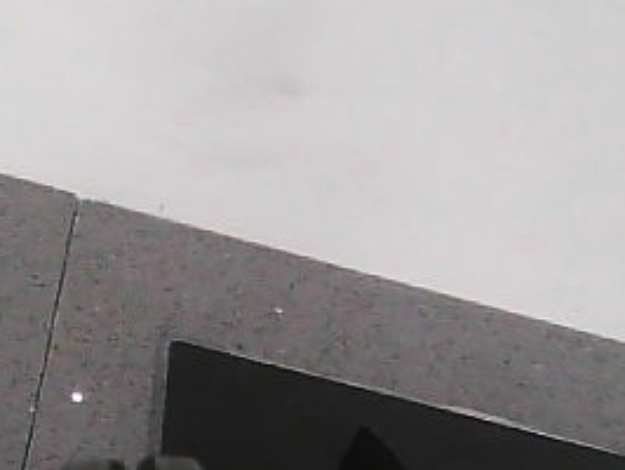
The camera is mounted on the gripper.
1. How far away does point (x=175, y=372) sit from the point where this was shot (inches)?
21.8 inches.
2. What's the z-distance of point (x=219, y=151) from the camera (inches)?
24.6 inches.
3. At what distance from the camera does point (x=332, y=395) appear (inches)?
22.9 inches.
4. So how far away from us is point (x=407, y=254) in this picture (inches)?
26.4 inches.
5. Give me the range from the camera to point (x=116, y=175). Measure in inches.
24.8 inches.
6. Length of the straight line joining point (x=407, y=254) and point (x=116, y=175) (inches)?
6.7 inches.
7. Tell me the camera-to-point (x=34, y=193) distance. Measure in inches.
24.6 inches.
